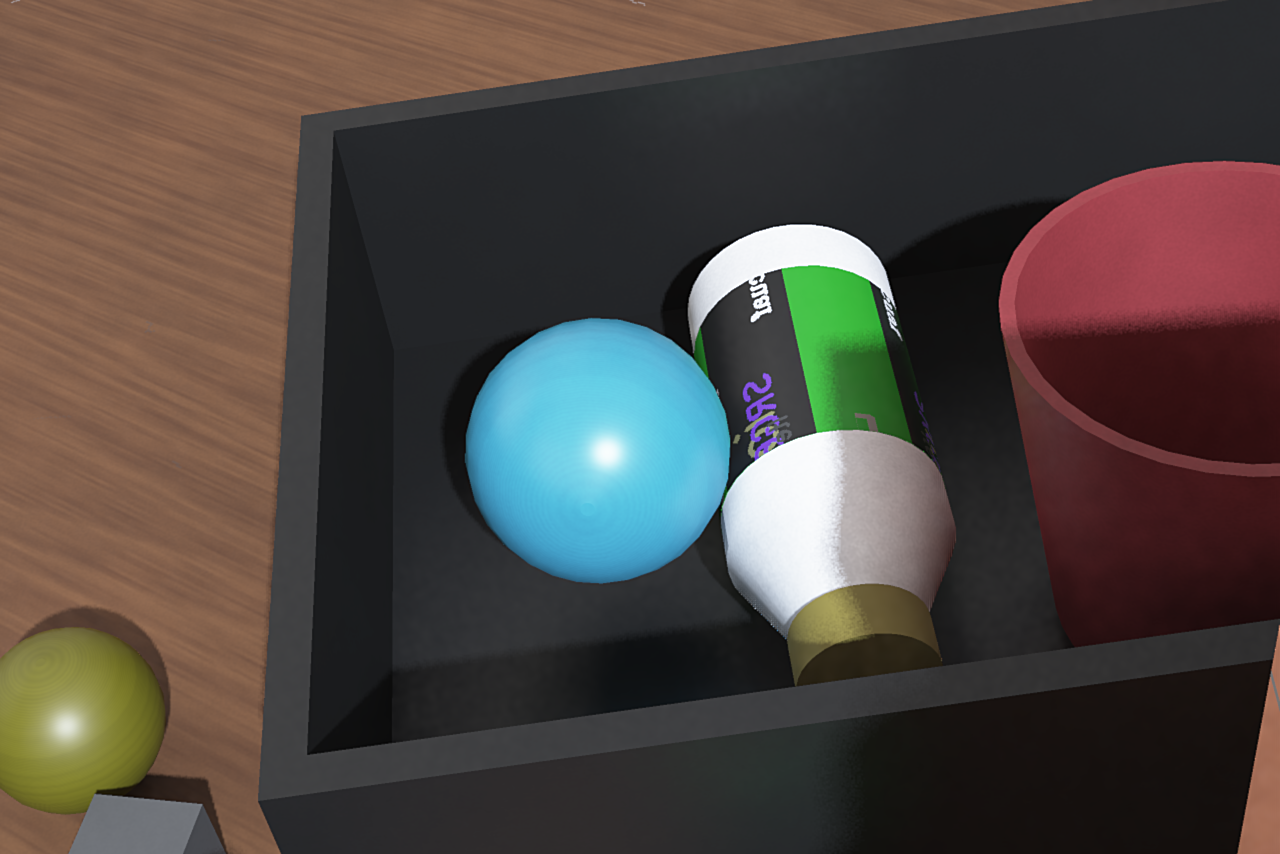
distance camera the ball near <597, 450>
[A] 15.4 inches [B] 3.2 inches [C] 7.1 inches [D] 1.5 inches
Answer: [A]
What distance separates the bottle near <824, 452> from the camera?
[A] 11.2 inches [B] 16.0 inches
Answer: [B]
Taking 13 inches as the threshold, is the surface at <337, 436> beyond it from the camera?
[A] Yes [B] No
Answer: [A]
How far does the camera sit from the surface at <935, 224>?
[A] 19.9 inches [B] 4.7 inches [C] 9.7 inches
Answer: [A]
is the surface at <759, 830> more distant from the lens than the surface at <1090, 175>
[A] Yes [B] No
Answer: [B]
